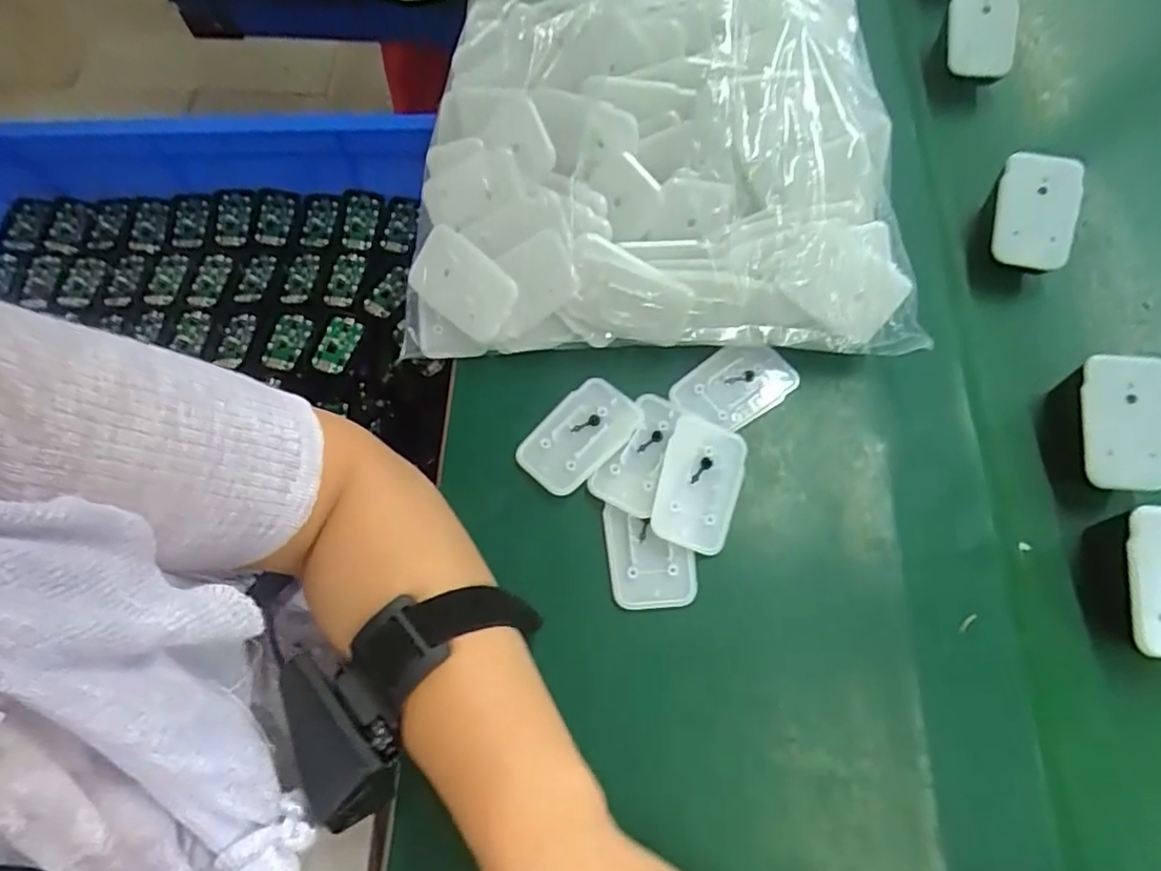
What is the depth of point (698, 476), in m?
0.33
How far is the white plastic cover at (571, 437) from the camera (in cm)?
35.2
